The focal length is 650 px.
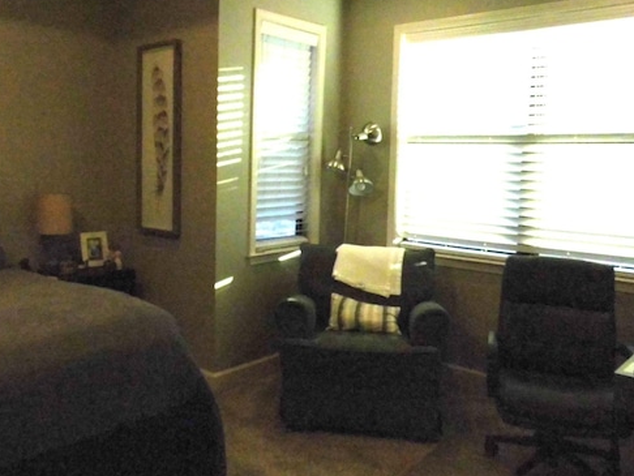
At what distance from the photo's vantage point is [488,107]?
4029 millimetres

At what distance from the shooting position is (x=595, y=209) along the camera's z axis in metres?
3.69

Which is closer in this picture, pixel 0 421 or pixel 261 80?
pixel 0 421

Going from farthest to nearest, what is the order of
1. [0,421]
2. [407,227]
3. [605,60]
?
[407,227] > [605,60] > [0,421]

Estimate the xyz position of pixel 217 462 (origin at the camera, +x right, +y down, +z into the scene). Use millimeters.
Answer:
(-395, 884, 2579)

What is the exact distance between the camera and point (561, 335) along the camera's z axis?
10.7 ft

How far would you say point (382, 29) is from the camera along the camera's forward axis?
4377 millimetres

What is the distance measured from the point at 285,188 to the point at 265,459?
1.81 metres

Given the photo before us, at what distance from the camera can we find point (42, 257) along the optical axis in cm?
415

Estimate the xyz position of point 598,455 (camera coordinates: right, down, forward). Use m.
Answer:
(1.22, 0.95, 2.95)

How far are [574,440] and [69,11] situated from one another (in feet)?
12.8

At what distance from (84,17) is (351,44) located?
72.1 inches

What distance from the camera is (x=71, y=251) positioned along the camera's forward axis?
14.0 feet

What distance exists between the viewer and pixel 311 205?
4.47 meters

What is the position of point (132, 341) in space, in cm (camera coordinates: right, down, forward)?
(-70, 39, 243)

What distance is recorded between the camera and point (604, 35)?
360 cm

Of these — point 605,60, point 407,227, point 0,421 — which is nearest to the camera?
point 0,421

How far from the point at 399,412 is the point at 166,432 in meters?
1.34

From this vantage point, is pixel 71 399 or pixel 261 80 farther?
pixel 261 80

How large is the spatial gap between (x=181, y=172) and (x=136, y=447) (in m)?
1.97

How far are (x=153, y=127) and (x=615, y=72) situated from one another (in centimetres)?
272

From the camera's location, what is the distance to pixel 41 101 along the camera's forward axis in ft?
13.2

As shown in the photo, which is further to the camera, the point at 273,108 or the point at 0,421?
the point at 273,108
